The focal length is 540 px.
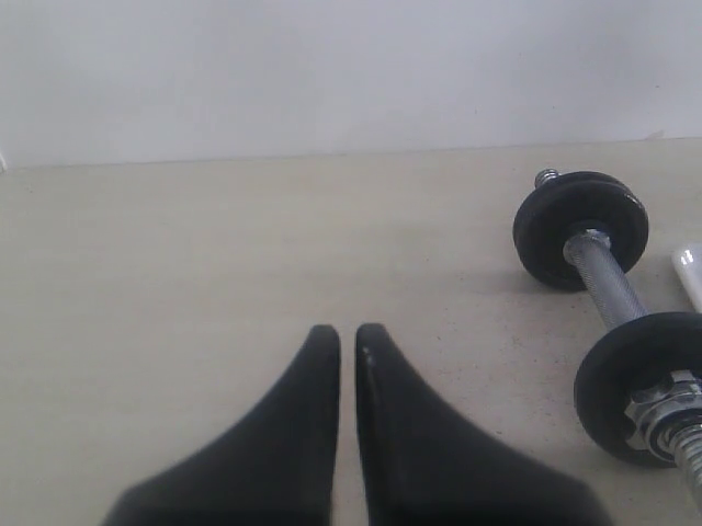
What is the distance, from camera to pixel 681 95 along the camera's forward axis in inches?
23.01

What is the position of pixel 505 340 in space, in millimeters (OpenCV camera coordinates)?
(105, 69, 365)

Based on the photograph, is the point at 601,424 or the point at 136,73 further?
the point at 136,73

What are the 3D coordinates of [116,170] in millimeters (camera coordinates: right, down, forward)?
(-262, -77, 614)

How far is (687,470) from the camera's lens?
8.42 inches

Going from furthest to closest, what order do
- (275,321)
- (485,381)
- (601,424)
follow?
(275,321)
(485,381)
(601,424)

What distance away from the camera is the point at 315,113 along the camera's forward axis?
0.595 m

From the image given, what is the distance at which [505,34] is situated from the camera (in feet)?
1.811

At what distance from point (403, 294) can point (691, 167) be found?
0.362 m

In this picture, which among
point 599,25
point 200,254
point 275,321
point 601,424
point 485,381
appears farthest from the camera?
point 599,25

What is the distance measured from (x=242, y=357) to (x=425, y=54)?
0.369m

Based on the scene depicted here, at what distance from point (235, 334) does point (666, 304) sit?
1.003 feet

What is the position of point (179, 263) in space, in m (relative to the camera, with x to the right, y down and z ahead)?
(-0.142, 0.021, 0.454)

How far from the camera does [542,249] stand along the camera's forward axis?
366 millimetres

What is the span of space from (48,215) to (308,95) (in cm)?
28.7

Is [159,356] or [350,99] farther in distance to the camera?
[350,99]

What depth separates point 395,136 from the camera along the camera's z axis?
0.611m

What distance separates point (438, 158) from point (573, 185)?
274 mm

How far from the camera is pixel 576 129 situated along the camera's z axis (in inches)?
23.96

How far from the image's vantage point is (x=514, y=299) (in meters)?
0.399

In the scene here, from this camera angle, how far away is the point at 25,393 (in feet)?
1.128

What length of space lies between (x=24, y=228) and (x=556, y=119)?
21.91 inches
